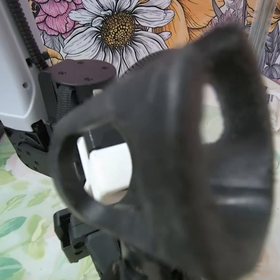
Q1. Kindly provide the distance between the point at (35, 88) and the point at (29, 270). Use centimeters.
A1. 18.7 cm

Q2. So is the point at (20, 14) further from the camera than 9 cm, would you say? Reply YES or NO.
A2. YES

Q3. How far is the point at (101, 177) to the point at (96, 249)? Use centimeters.
A3. 7.1 cm

Q4. Distance between the point at (20, 14) and the point at (22, 272) please
Use centimeters.
A4. 24.6 cm

Q5. When you look at this photo, can you tell me which of the two, the point at (29, 270) or the point at (101, 177), is positioned farther away from the camera that took it?
A5. the point at (29, 270)

